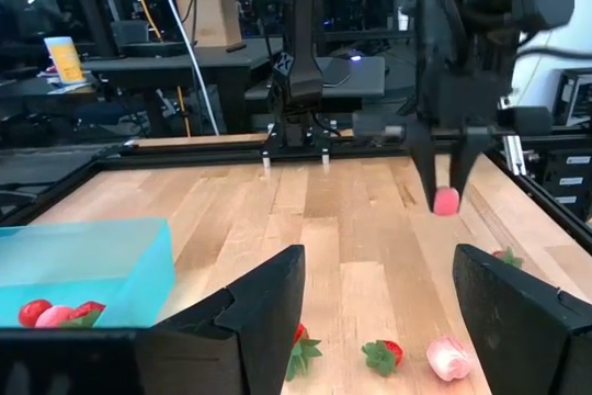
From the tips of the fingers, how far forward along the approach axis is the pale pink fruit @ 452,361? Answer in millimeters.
Roughly 105 millimeters ahead of the tips.
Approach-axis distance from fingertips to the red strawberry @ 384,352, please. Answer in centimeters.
The red strawberry @ 384,352: 11.5 centimeters.
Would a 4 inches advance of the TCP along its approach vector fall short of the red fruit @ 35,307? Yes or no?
Yes
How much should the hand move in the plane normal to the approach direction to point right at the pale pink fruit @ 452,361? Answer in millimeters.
Shift 64 millimeters to the right and 141 millimeters down.
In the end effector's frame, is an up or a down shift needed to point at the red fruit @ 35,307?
For pointing at the red fruit @ 35,307, the required vertical shift in the gripper frame is down.
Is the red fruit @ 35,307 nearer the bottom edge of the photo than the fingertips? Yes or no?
Yes.
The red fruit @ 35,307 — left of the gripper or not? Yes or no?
Yes
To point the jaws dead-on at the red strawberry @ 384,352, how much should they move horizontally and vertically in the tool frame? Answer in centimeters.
Aligning the claw with the red strawberry @ 384,352 in the tool frame takes 1.5 centimeters to the right and 14.3 centimeters down.
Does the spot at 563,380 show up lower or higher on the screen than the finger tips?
The spot at 563,380 is lower in the shot.
